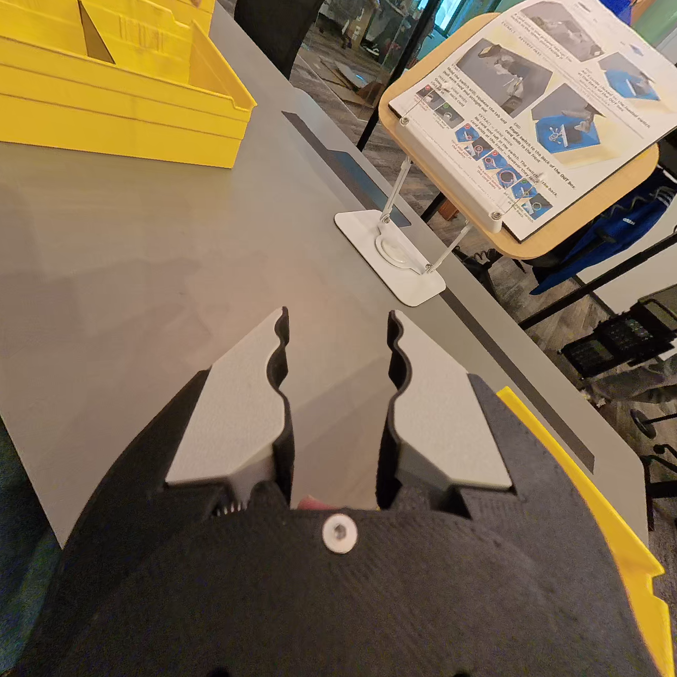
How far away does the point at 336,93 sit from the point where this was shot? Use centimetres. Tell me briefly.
I'd estimate 317.2 cm.
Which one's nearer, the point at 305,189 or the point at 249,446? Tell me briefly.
The point at 249,446, it seems.
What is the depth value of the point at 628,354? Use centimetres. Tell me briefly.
Its depth is about 197.0 cm.
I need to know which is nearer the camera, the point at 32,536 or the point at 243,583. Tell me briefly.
That would be the point at 243,583.
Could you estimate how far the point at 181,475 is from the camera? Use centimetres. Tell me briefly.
Estimated at 6.2 cm.
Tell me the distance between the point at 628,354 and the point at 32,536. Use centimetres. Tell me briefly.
Close to 284.4 cm.
